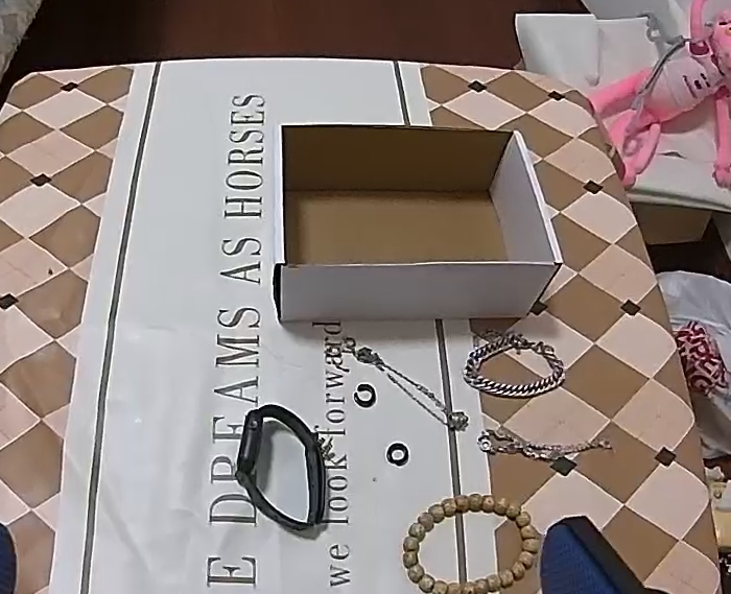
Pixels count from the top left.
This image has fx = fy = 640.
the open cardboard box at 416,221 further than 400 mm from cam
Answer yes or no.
yes
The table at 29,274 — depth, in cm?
43.2 cm
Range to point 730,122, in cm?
92.9 cm
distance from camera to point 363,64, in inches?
23.4 in
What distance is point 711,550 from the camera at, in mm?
384 mm
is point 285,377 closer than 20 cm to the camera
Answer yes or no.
no
